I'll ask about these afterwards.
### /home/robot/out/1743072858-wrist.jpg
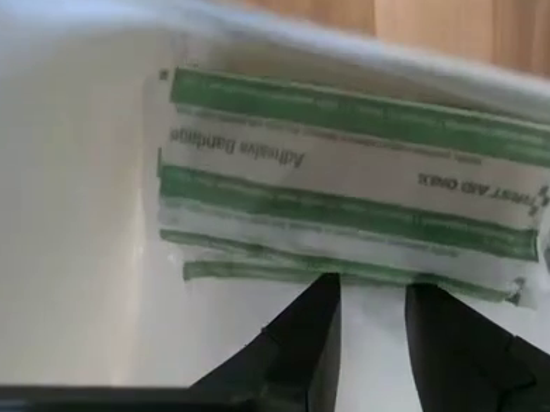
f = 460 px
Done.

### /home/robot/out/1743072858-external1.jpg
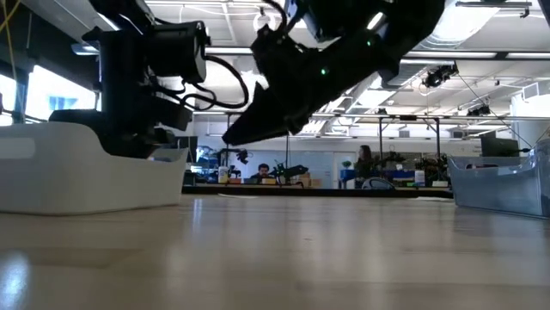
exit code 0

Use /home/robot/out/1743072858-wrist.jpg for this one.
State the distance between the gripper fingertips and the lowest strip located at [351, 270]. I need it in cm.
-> 1.2cm.
